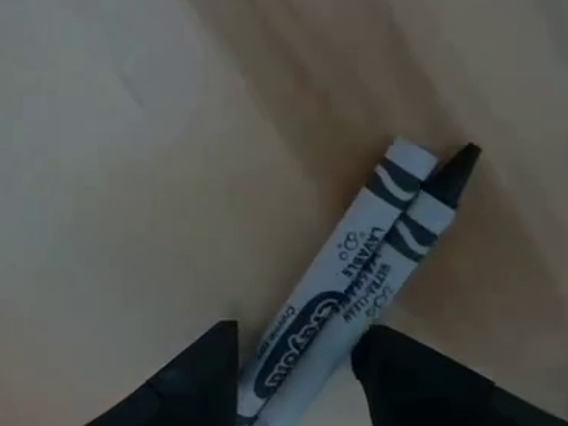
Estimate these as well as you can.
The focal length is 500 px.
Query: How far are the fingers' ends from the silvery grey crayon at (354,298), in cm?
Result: approx. 1.7 cm
